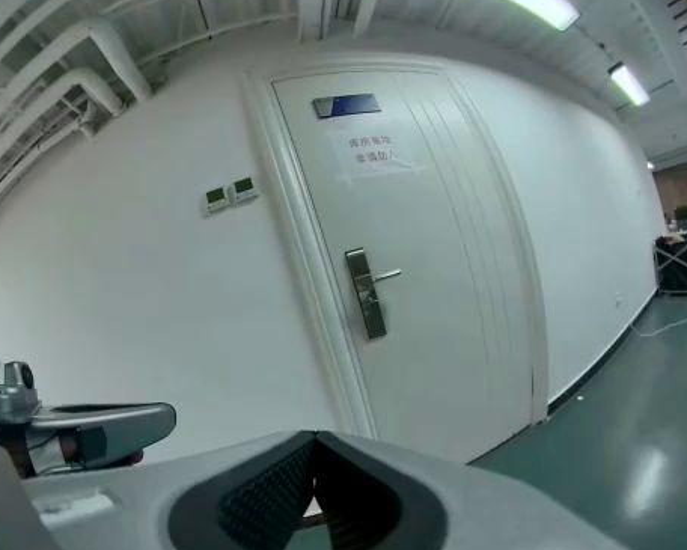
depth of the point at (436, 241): 90.3 cm
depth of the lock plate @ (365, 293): 81.7 cm
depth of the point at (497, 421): 87.8 cm
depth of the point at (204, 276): 72.2 cm
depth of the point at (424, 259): 88.3 cm
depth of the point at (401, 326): 83.6 cm
